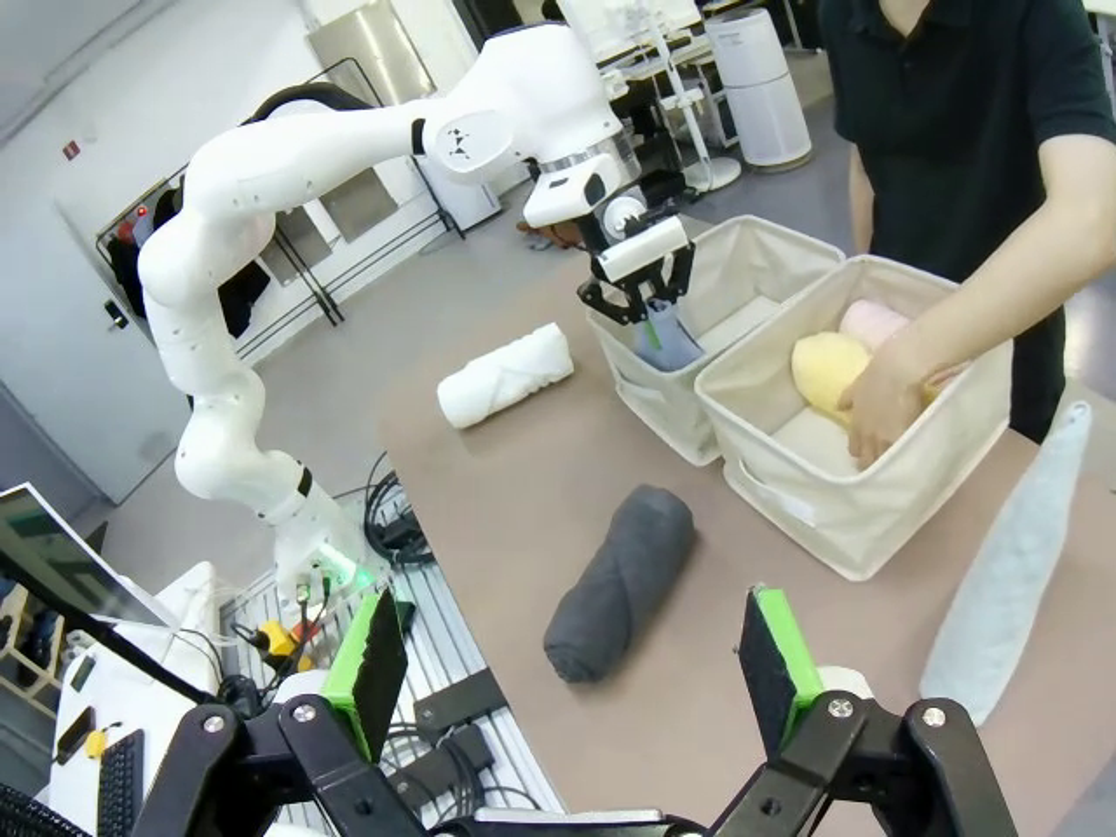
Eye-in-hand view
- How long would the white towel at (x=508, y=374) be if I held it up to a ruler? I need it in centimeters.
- 21.1 centimetres.
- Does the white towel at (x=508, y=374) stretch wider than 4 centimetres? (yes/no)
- Yes.
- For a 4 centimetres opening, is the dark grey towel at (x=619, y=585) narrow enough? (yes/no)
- No.
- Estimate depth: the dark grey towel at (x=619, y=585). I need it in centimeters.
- 57.6 centimetres.
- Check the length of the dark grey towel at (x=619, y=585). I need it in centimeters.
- 21.2 centimetres.
